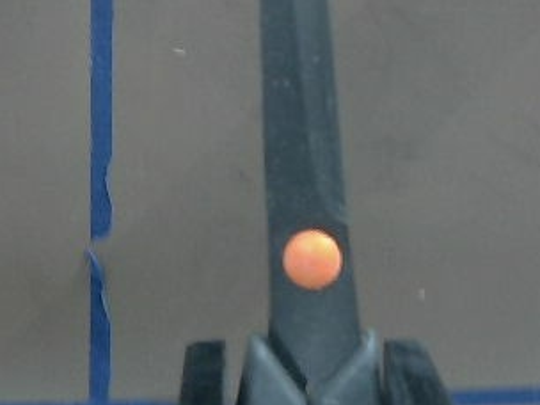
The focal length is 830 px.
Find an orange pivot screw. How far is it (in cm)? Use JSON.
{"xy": [313, 256], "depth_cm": 14.5}
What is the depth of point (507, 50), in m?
0.40
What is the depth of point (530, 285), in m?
0.41
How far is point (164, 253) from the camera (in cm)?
39.0
